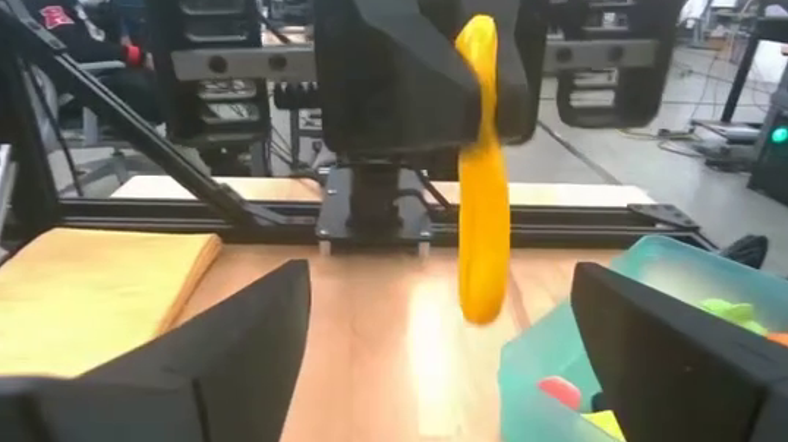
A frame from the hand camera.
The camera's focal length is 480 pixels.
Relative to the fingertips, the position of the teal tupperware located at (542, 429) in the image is lower.
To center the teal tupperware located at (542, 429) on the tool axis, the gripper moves 78 millimetres right and 162 millimetres down.
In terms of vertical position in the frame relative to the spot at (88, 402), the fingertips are further up.
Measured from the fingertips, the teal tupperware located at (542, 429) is 215 millimetres away.
